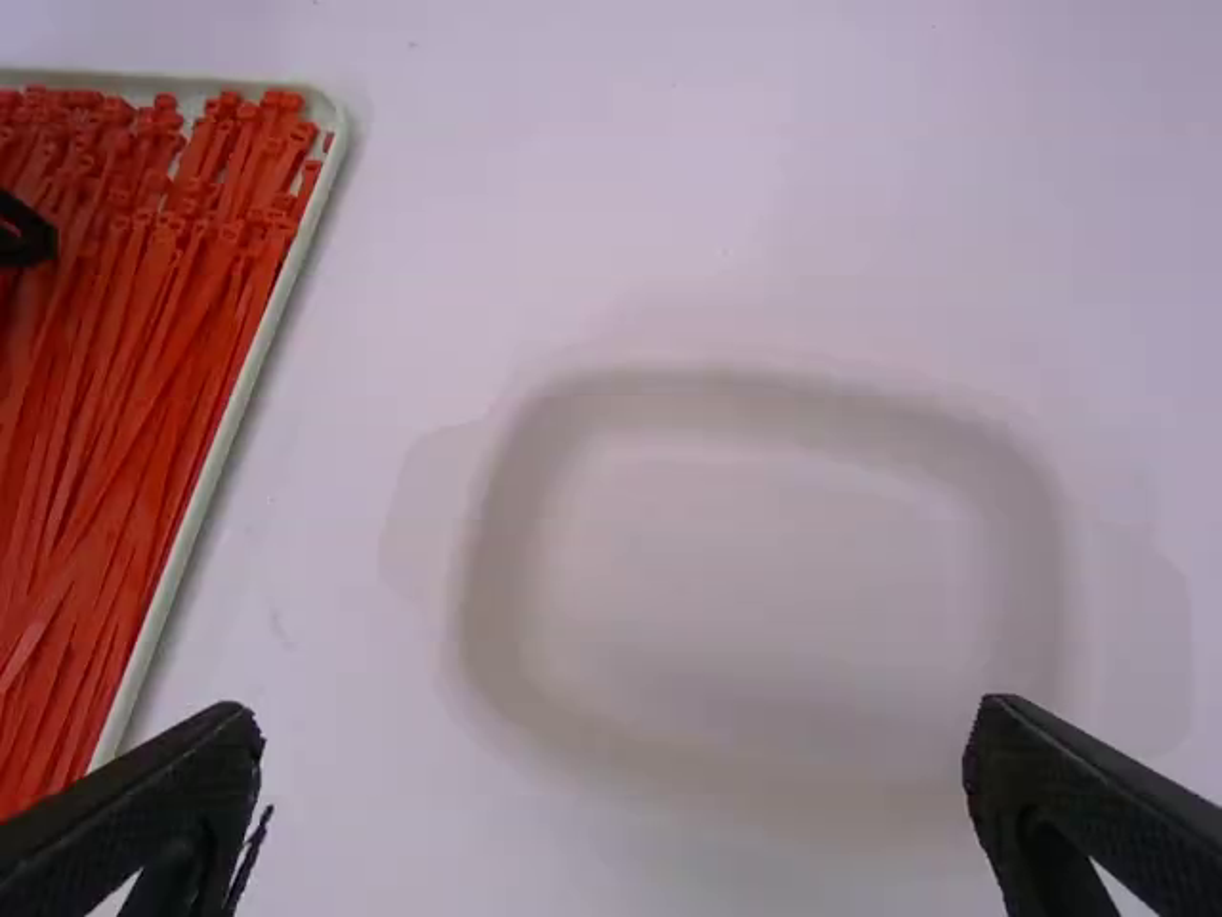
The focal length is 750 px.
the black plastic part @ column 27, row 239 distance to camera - 31.2 cm.
